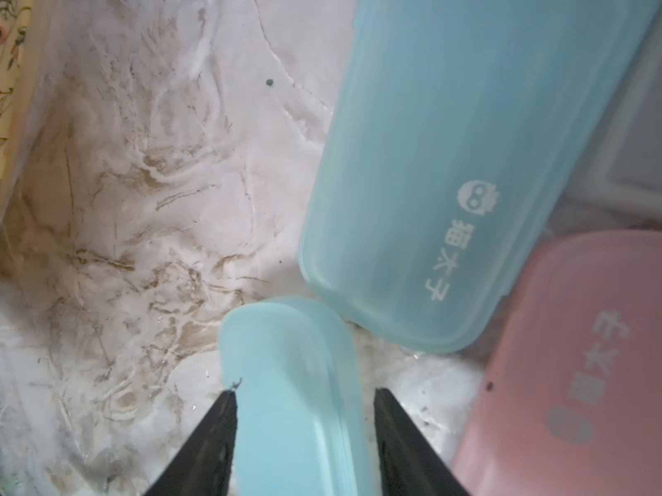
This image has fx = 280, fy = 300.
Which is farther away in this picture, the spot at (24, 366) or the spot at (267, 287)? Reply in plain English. The spot at (24, 366) sits farther back.
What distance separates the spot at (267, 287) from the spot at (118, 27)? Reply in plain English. I'd say 0.203 m.
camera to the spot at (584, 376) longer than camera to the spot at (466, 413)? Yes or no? No.
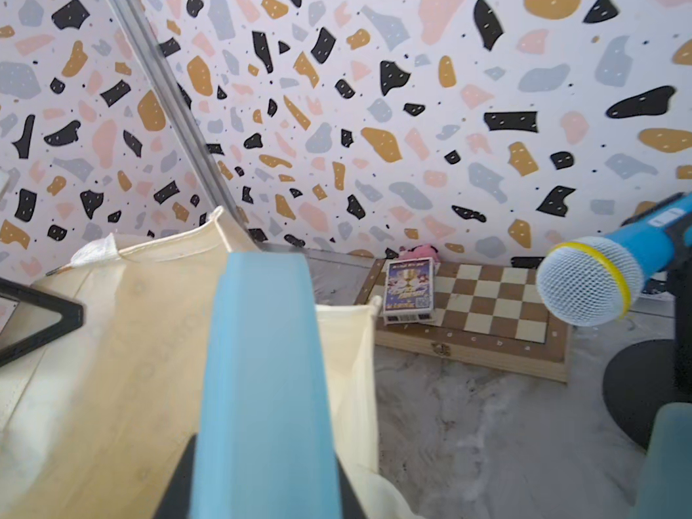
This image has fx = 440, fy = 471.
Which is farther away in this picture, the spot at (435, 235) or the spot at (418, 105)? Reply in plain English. The spot at (435, 235) sits farther back.
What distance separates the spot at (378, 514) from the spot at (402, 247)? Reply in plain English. I'd say 0.499 m.
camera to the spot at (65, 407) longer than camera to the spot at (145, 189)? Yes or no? No.
